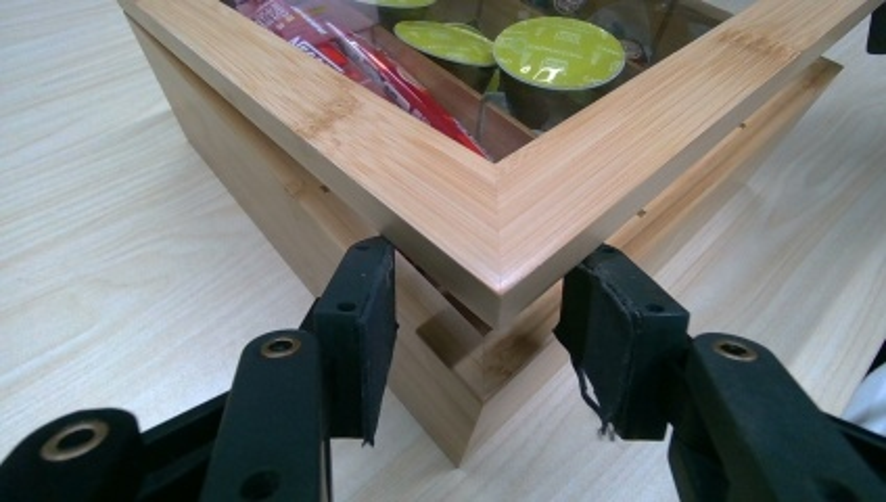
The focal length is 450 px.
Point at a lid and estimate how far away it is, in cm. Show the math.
Position in the image: (558, 53)
Edges: (494, 53), (623, 53)
Size in the image = 623 - 494 = 129 px
Real size ≈ 5.2 cm
Distance from the camera = focal length × real size / size in the image = 450 × 5.2 / 129 = 18.1 cm
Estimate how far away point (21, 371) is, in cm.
17.6
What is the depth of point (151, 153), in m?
0.252
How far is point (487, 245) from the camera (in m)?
0.081
